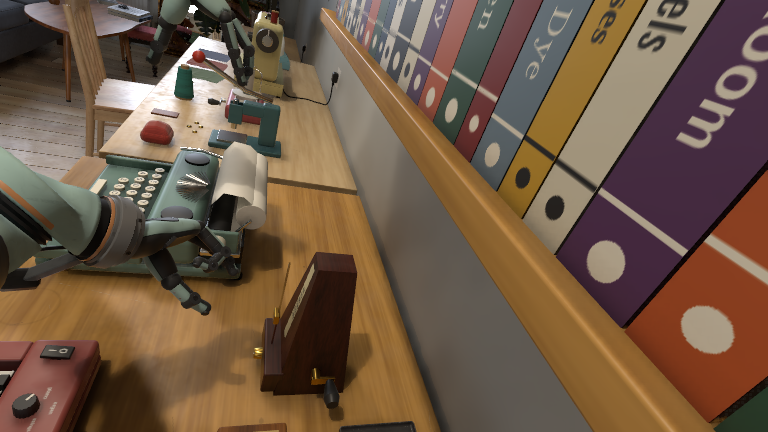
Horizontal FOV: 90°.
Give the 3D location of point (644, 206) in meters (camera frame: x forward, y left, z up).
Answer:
(0.120, -0.082, 0.003)

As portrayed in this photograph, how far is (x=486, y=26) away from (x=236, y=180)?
52.0 cm

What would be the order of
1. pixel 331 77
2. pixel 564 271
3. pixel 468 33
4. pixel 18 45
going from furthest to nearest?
pixel 18 45 → pixel 331 77 → pixel 468 33 → pixel 564 271

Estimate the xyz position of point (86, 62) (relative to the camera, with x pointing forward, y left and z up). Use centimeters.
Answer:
(173.3, 134.8, 69.6)

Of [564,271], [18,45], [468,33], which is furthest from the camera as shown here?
[18,45]

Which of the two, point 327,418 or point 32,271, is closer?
point 32,271

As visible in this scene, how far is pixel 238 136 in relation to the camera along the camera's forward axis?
112.9cm

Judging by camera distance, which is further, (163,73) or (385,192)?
(163,73)

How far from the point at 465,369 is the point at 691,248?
1.583 feet

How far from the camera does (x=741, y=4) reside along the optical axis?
102mm

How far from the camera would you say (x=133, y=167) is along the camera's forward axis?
0.827 meters

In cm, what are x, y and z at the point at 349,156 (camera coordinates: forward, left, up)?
(130.3, 11.8, 20.3)

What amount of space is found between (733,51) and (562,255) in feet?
0.258

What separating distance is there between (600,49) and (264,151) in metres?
1.072

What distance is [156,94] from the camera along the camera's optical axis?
126.8 cm

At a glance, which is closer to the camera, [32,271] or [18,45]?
[32,271]

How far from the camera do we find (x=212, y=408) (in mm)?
491

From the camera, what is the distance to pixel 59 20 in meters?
2.469

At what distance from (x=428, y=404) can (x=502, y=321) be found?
20.8 cm

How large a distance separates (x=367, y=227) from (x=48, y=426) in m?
0.677

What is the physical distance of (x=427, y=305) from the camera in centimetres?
66.7

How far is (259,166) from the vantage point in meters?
0.733

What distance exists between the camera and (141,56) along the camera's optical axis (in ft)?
12.604
